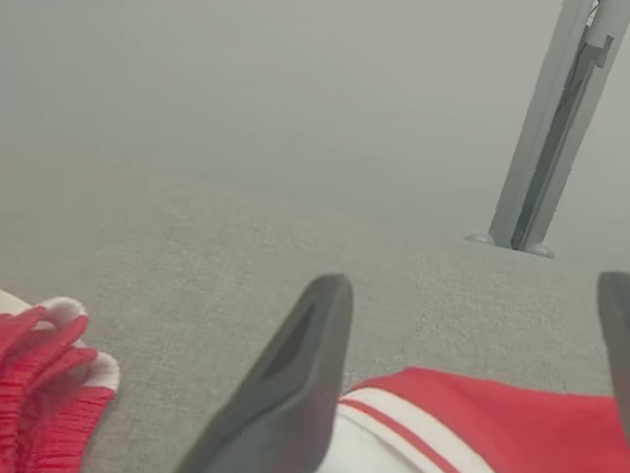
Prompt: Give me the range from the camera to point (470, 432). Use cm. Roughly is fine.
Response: 21 cm

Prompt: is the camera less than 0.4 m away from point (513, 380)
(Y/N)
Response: Y

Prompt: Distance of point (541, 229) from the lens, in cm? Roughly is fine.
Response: 72 cm

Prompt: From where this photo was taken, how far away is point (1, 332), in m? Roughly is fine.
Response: 0.25 m

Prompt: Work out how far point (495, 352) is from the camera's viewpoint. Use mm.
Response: 315 mm

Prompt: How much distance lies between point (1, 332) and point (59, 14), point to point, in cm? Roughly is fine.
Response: 55 cm

